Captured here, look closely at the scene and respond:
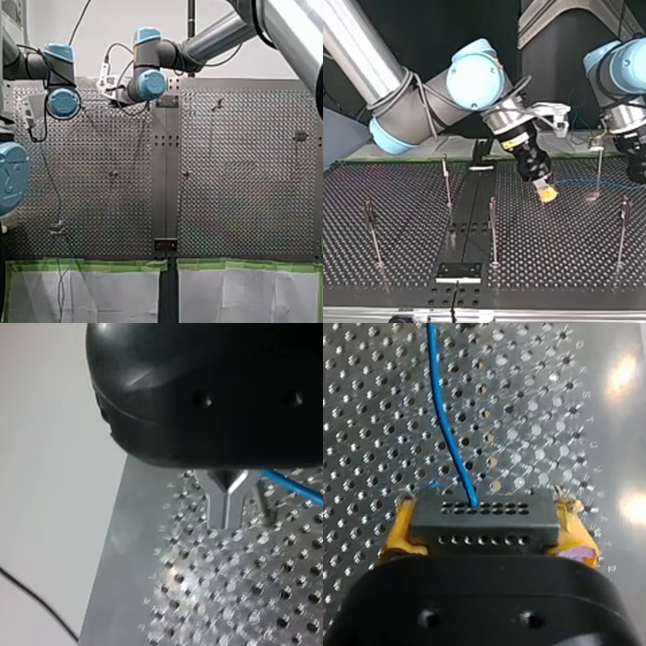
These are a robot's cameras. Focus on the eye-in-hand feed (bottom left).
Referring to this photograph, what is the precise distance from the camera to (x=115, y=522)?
357 millimetres

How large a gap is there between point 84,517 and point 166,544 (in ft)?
2.440

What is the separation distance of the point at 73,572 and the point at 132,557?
0.689 m

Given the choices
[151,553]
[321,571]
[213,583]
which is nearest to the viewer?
[321,571]

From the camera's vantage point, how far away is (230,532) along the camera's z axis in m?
0.318

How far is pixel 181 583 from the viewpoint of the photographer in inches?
12.43

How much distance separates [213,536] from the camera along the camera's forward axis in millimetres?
326

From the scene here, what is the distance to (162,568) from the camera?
1.066 feet

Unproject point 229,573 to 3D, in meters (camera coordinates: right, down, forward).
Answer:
(0.051, 0.068, 0.306)

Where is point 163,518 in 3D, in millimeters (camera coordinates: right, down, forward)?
(2, 29, 343)

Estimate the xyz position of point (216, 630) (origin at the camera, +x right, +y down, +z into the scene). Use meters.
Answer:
(0.039, 0.106, 0.293)

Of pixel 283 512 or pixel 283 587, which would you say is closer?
pixel 283 587

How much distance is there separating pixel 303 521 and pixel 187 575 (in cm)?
9.8

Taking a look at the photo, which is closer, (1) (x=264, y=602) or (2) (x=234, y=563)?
(1) (x=264, y=602)

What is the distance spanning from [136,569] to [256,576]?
0.096 metres

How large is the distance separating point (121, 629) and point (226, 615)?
82 mm

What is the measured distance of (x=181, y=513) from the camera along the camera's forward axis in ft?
1.115

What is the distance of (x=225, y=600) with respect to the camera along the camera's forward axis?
299 mm

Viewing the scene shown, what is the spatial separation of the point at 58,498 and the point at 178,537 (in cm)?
81.3

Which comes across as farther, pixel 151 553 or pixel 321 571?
pixel 151 553

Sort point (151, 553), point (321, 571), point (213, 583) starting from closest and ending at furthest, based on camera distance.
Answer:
point (321, 571) → point (213, 583) → point (151, 553)

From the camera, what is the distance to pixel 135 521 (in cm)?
35.1

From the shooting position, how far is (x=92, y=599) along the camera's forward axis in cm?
33.4
